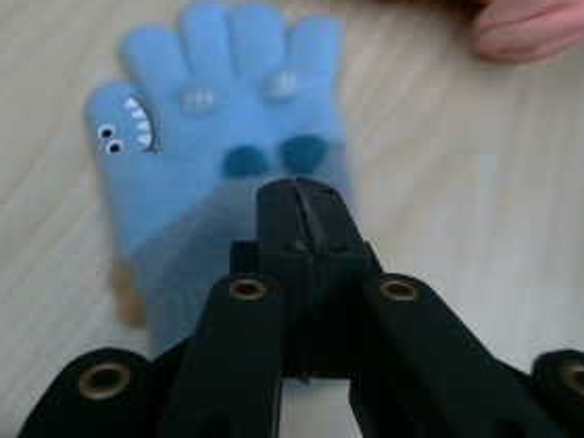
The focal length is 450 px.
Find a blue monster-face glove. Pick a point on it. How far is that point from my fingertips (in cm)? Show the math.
Where the fingertips would meet: pixel (293, 218), depth ≈ 11.4 cm
Blue monster-face glove: pixel (220, 161), depth ≈ 13.5 cm
Ahead = object depth - fingertip depth = 13.5 - 11.4 = 2.1 cm
Right of the fingertips ≈ -2.0 cm
Down from the fingertips ≈ -1.5 cm
Total distance = sqrt(ahead^2 + right^2 + down^2) = sqrt(2.1^2 + (-2.0)^2 + (-1.5)^2) = 3.3 cm
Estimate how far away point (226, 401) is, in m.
0.05
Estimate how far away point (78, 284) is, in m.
0.13
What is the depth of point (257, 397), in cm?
5.1
